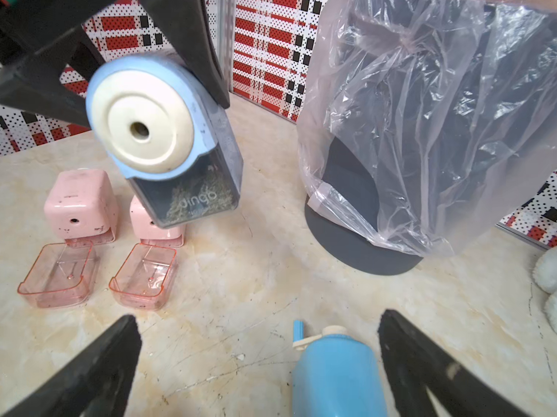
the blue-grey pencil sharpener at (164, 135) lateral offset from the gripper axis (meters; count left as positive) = 0.044
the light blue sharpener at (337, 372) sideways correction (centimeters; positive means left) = -5.8
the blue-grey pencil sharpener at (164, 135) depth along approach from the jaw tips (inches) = 2.1
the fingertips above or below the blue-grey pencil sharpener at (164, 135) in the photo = below
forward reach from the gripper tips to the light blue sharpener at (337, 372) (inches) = 1.8
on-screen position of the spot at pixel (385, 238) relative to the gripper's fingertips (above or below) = above
